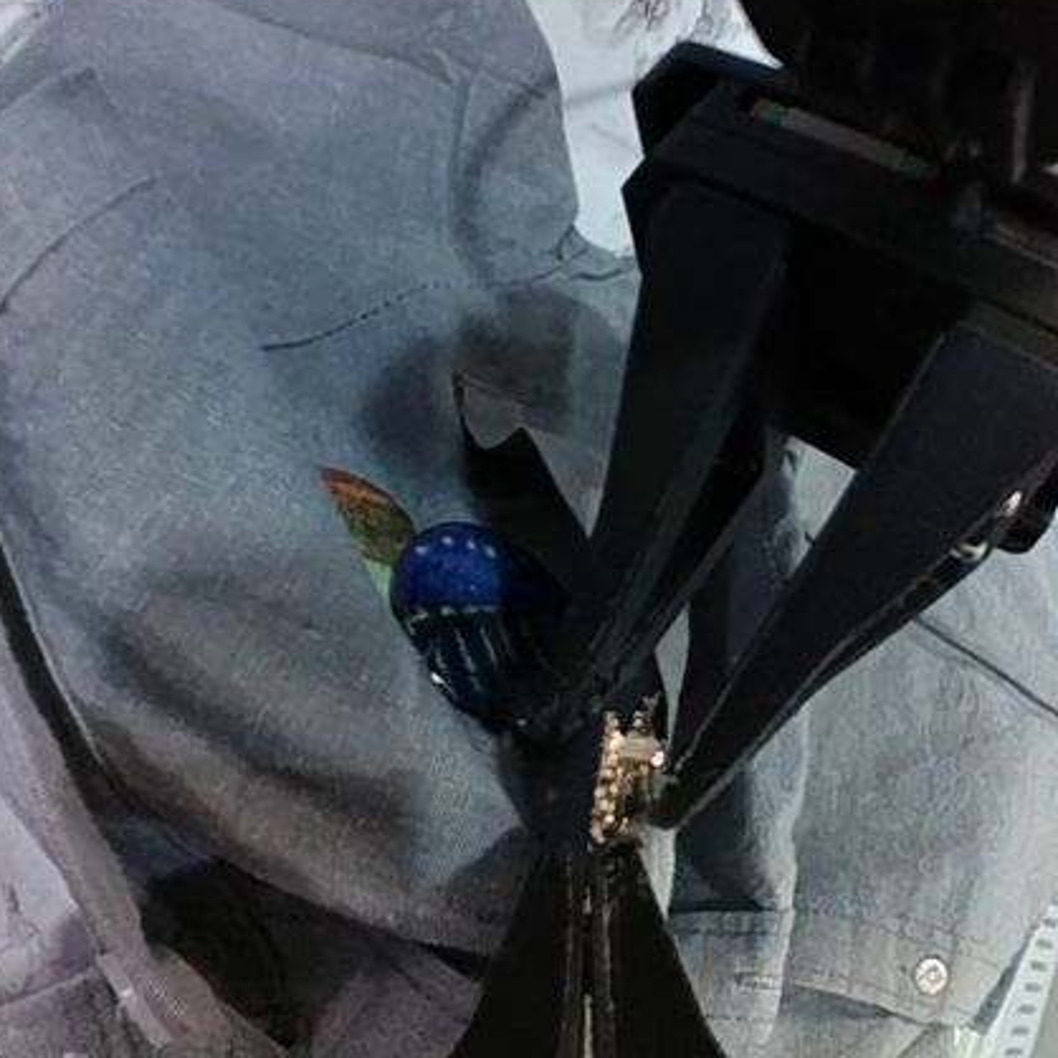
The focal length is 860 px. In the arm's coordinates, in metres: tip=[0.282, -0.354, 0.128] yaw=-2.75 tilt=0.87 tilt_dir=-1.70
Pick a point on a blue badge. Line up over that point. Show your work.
Blue badge: pixel (477, 601)
Where the gripper would land: (588, 883)
Offset right in the image ≈ 0.007 m (measured in the arm's xy plane; from this camera angle, the point appears left of the landing spot)
Offset up in the image ≈ 0.039 m
Image right, in the arm's axes = (cos(yaw), sin(yaw)) = (cos(-2.75), sin(-2.75)) = (-0.924, -0.382)
Image up, in the arm's axes = (-sin(yaw), cos(yaw)) = (0.382, -0.924)
Move = offset right · image right + offset up · image up = 0.007 · (-0.924, -0.382) + 0.039 · (0.382, -0.924) = (0.008, -0.039) m
Target = tip + move = (0.282, -0.354) + (0.008, -0.039) = (0.290, -0.393) m
Distance to move = √(0.008² + (-0.039)²) = 0.040 m
Lined up to begin with (within 0.02 m)? 0.040 ≥ 0.02, so no
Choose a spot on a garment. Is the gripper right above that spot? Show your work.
Garment: pixel (241, 246)
Where the gripper would land: (588, 883)
Offset right in the image ≈ -0.037 m
Offset up in the image ≈ 0.122 m
Image right, in the arm's axes = (cos(yaw), sin(yaw)) = (cos(-2.75), sin(-2.75)) = (-0.924, -0.382)
Image up, in the arm's axes = (-sin(yaw), cos(yaw)) = (0.382, -0.924)
Move = offset right · image right + offset up · image up = -0.037 · (-0.924, -0.382) + 0.122 · (0.382, -0.924) = (0.081, -0.099) m
Target = tip + move = (0.282, -0.354) + (0.081, -0.099) = (0.363, -0.453) m
Distance to move = √(0.081² + (-0.099)²) = 0.128 m
Lined up (within 0.02 m)? 0.128 ≥ 0.02, so no
